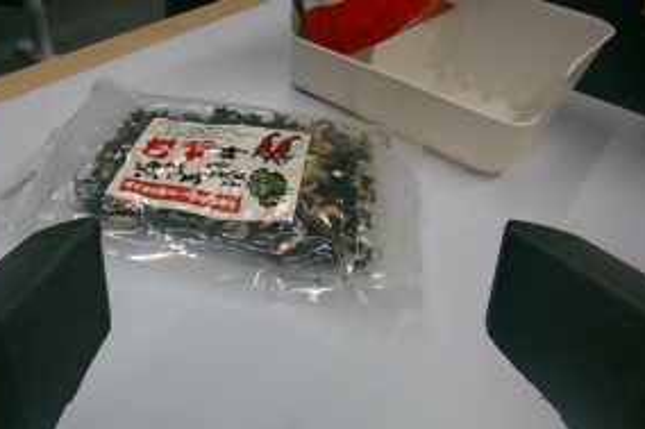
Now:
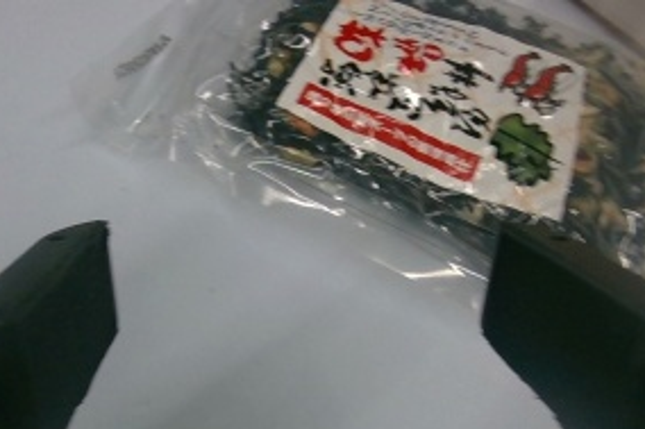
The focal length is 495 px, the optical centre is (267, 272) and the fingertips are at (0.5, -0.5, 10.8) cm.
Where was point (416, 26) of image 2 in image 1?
[198, 132]
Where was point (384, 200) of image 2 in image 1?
[184, 237]
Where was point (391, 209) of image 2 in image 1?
[189, 242]
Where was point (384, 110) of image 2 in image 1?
[177, 183]
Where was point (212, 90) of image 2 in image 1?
[63, 193]
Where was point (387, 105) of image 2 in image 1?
[179, 180]
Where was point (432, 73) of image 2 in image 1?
[208, 156]
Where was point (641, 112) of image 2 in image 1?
[348, 152]
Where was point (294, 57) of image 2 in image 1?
[117, 165]
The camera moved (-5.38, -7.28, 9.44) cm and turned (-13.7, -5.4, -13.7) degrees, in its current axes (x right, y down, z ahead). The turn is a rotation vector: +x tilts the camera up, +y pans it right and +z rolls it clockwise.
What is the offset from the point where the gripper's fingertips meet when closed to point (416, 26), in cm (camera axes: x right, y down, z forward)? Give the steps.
Match in image 1: (198, 132)
Lens distortion: small
Without the rotation = (198, 132) rotated by (13.7, 5.4, 13.7) degrees = (294, -14)
Shift in x = 294 - 416 = -122 px
Pixels from centre = 294 - 267 = 27 px
Depth = (focal length * move right - pixels from centre * move ahead) / shift = (495 * (-5.38) - 27 * 9.44) / (-122) = (-2663.1 - 254.88) / (-122) = -2917.98 / (-122) = 23.9 cm
Right of the camera: about 7.3 cm
Down from the camera: about -12.0 cm
Offset = (right, down, depth) - fingertips = (7.3, -12.0, 23.9) - (0.5, -0.5, 10.8) = (6.8, -11.5, 13.1) cm
Between the fingers? no
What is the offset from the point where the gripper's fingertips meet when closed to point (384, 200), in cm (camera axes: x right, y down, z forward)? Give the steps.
Match in image 1: (184, 237)
Lens distortion: small
Without the rotation = (184, 237) rotated by (13.7, 5.4, 13.7) degrees = (254, 101)
Shift in x = 254 - 384 = -130 px
Pixels from centre = 254 - 267 = -13 px
Depth = (focal length * move right - pixels from centre * move ahead) / shift = (495 * (-5.38) - (-13) * 9.44) / (-130) = (-2663.1 - (-122.72)) / (-130) = -2540.38 / (-130) = 19.5 cm
Right of the camera = (x - centre x) * depth / focal length = (384 - 267) * 19.5 / 495 = 4.6 cm
Down from the camera = (y - centre y) * depth / focal length = (200 - 272) * 19.5 / 495 = -2.8 cm
Offset = (right, down, depth) - fingertips = (4.6, -2.8, 19.5) - (0.5, -0.5, 10.8) = (4.1, -2.3, 8.7) cm
Between the fingers? no
